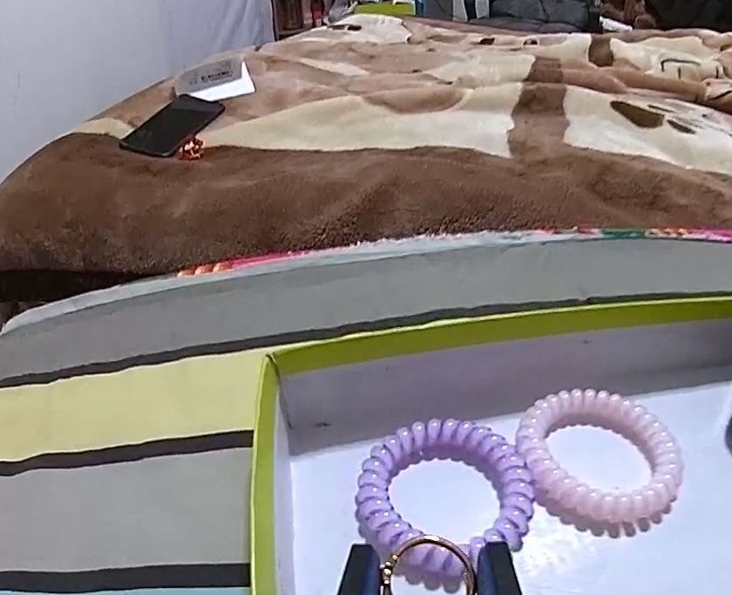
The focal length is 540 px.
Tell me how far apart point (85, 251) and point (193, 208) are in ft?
0.421

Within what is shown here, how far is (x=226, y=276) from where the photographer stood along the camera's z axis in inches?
10.33

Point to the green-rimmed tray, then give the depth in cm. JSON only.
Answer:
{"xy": [261, 521], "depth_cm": 11.8}

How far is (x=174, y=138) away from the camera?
2.114 ft

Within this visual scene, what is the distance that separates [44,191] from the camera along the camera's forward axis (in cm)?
54.0

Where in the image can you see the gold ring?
(430,579)

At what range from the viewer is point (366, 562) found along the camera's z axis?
0.330 ft

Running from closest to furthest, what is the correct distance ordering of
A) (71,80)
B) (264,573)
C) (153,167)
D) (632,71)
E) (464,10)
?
(264,573) → (153,167) → (632,71) → (71,80) → (464,10)

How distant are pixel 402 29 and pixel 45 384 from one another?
1.314 meters

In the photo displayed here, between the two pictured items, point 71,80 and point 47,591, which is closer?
point 47,591

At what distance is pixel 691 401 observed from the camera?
17.0 cm

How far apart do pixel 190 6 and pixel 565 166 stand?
1.774m

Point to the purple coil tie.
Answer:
(443, 483)

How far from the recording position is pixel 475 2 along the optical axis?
7.053ft

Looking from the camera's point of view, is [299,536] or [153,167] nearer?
[299,536]

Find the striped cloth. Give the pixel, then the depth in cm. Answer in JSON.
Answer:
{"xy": [85, 486], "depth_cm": 16.6}

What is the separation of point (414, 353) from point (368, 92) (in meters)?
0.657

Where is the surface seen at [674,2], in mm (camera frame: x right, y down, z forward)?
(1189, -1323, 1723)

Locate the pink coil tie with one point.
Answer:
[599, 464]

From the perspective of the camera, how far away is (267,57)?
0.898 m

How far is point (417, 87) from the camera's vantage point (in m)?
0.765

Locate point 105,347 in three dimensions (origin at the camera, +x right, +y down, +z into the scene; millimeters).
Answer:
(-122, 18, 230)
